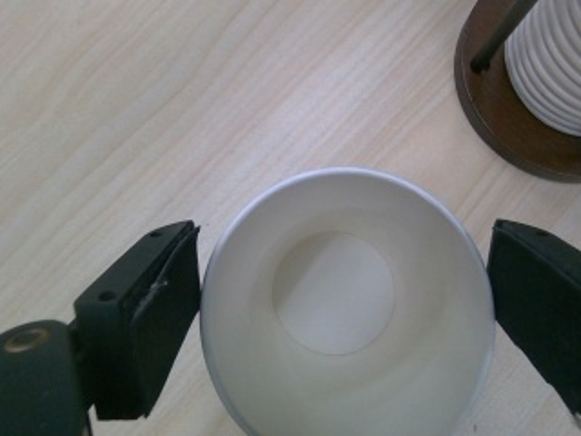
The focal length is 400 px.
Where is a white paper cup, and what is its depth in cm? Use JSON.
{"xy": [320, 300], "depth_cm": 14.0}
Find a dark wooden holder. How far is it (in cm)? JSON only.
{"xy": [563, 158], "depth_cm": 17.0}
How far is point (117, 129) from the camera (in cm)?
18.8
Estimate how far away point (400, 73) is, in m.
0.19
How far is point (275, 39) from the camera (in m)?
0.19
